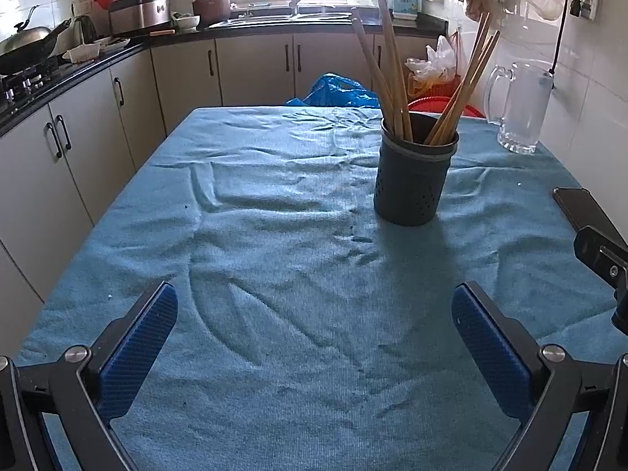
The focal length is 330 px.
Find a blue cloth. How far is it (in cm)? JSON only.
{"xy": [313, 384], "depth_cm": 20.2}
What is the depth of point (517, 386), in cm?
5.8
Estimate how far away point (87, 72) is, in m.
0.925
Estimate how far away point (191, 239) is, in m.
0.319
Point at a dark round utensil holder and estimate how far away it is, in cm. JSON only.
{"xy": [413, 169], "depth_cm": 30.3}
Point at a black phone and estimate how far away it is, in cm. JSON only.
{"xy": [577, 203], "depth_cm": 35.9}
